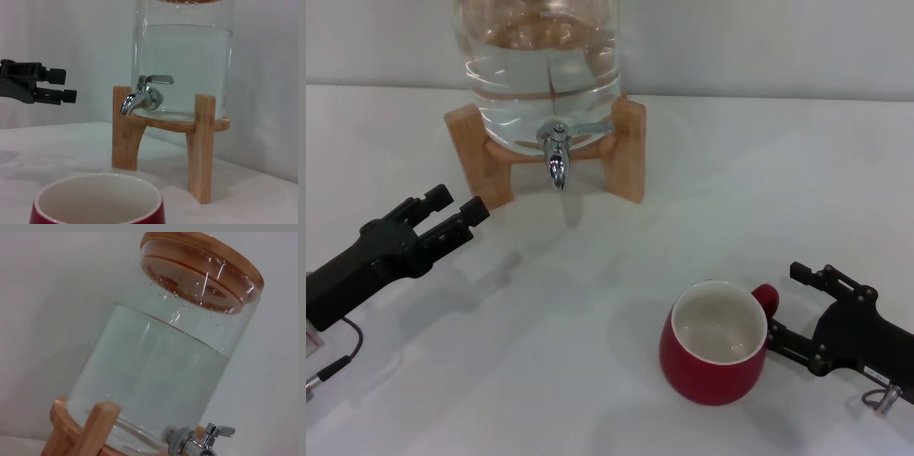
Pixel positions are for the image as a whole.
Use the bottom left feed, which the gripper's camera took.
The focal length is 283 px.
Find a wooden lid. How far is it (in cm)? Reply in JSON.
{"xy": [205, 269], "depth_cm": 27.0}
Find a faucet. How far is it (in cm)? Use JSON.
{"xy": [205, 440], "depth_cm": 27.0}
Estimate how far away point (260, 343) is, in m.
0.59
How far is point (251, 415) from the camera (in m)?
0.67
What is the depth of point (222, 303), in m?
0.29
